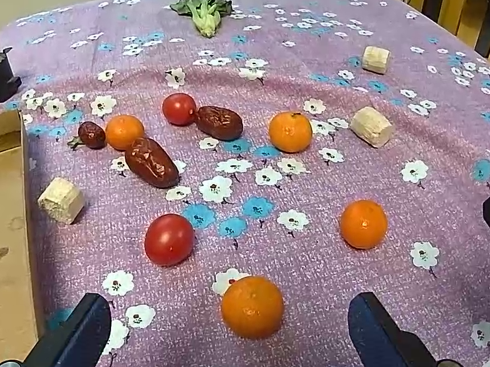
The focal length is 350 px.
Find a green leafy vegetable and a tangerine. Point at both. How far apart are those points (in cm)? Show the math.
Green leafy vegetable: pixel (206, 8), depth ≈ 49.3 cm
Tangerine: pixel (251, 302), depth ≈ 17.6 cm
Difference across the image ≈ 35.6 cm
Depth difference = 49.3 - 17.6 = 31.7 cm
Total distance = √(difference across the image² + depth difference²) = √(35.6² + 31.7²) = 47.7 cm
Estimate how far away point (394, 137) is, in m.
0.302
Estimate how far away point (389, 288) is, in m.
0.205
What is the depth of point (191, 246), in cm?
21.8
